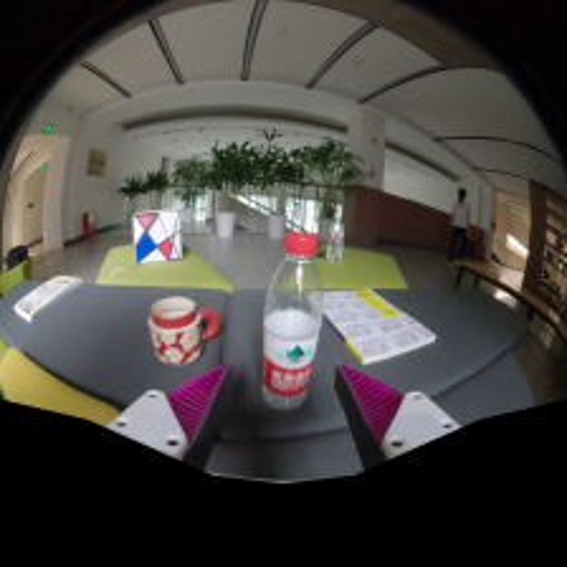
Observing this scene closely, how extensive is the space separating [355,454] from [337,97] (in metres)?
4.87

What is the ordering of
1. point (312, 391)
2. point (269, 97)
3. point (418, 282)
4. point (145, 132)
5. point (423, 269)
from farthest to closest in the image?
1. point (145, 132)
2. point (269, 97)
3. point (423, 269)
4. point (418, 282)
5. point (312, 391)

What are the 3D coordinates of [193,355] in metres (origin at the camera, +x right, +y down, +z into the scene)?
(-0.152, 0.123, 0.338)

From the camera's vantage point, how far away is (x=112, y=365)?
0.918 ft

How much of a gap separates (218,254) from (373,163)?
3458mm

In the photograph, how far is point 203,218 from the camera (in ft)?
18.46

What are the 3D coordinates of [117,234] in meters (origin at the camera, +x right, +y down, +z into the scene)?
(-3.820, -1.120, 3.916)

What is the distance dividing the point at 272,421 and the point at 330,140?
4.12 metres

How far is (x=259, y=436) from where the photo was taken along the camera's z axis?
0.23 metres

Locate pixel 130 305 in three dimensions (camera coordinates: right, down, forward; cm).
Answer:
(-41.3, 6.0, 48.9)

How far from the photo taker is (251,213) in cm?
529.6

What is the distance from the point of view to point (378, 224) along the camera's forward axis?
165.21 inches

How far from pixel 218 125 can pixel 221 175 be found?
10.837ft

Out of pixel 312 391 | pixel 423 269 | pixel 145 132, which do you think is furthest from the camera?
pixel 145 132

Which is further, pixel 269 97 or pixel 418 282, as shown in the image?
pixel 269 97

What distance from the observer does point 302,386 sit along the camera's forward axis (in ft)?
0.88

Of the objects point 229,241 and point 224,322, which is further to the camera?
point 229,241

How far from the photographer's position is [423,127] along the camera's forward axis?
3191 millimetres

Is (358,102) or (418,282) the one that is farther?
(358,102)

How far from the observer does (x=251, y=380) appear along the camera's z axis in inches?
12.78

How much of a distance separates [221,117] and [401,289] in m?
5.96

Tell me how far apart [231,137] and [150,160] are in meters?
2.93

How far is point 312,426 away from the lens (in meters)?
0.25
